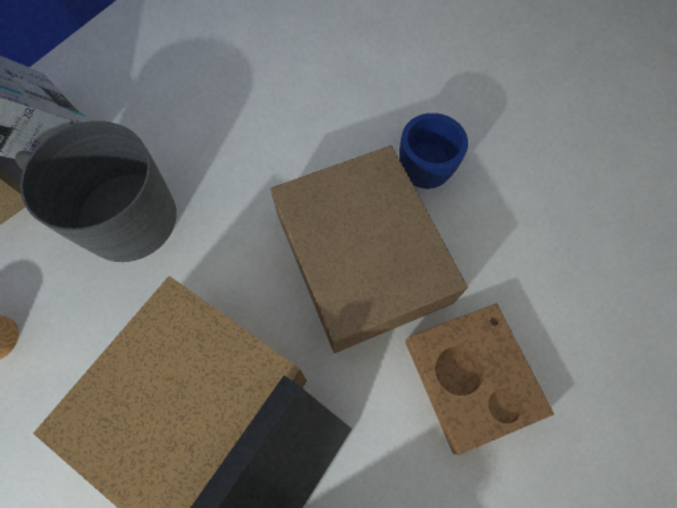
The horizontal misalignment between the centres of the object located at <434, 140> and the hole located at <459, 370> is 164 millimeters.
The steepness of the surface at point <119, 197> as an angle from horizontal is 0°.
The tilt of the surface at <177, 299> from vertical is 90°.
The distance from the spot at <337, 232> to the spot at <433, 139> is 126 millimeters.
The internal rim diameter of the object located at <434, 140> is 40 millimeters.
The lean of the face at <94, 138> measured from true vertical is 3°.
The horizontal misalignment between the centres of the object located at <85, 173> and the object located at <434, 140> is 238 millimeters.
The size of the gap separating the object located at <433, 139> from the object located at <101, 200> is 174 millimeters.
